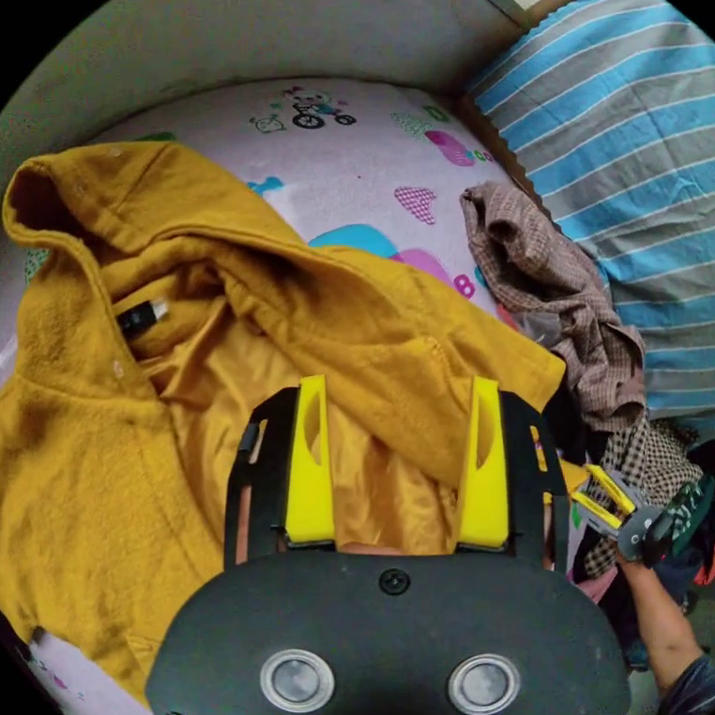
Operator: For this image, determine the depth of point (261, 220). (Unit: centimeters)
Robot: Roughly 23.0 centimeters
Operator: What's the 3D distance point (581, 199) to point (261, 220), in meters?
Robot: Roughly 0.794 meters
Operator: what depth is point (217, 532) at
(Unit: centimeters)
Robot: Roughly 20.1 centimeters
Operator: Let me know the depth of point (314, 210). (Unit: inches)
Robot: Roughly 13.9 inches
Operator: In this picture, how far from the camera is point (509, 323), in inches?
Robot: Roughly 16.4 inches
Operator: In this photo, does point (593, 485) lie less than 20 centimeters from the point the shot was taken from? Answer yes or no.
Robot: No
